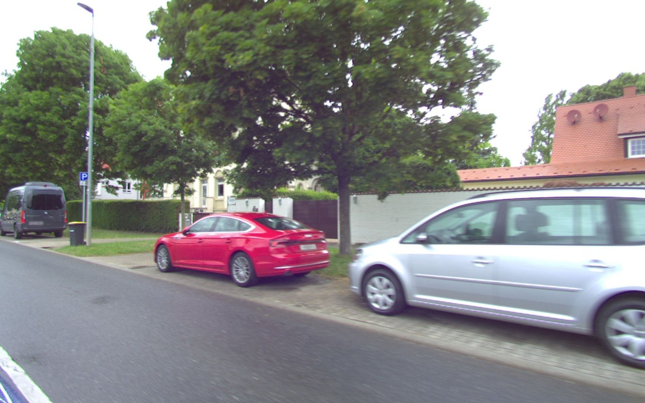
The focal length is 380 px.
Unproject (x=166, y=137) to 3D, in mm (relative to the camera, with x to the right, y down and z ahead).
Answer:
(-5812, -2294, 13802)

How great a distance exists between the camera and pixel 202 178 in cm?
1669

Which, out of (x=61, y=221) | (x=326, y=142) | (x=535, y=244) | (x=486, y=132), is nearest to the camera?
(x=535, y=244)

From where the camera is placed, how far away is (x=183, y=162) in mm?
14097

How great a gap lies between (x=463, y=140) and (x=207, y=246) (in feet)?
18.1

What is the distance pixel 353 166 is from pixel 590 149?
22149 millimetres

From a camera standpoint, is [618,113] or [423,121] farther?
[618,113]

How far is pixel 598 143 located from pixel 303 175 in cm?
2387

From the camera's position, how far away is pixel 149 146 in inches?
563

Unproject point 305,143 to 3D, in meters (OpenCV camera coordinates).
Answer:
(-0.37, -1.20, 8.07)

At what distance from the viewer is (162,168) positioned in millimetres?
13798

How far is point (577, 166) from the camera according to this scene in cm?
2404

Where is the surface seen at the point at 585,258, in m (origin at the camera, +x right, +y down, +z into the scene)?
(2.53, 0.53, 3.80)

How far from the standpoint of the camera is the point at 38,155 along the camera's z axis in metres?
20.5

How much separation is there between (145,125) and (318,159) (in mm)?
8873

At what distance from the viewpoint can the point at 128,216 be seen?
2743cm

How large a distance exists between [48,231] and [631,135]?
32578 millimetres

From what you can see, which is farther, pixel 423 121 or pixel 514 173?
pixel 514 173

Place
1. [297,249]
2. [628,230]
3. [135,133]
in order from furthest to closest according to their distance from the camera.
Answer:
[135,133] > [297,249] > [628,230]

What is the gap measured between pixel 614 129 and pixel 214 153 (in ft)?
82.6

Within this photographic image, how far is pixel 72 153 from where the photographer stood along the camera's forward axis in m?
22.1

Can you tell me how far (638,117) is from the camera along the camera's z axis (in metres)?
24.4

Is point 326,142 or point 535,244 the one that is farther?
point 326,142
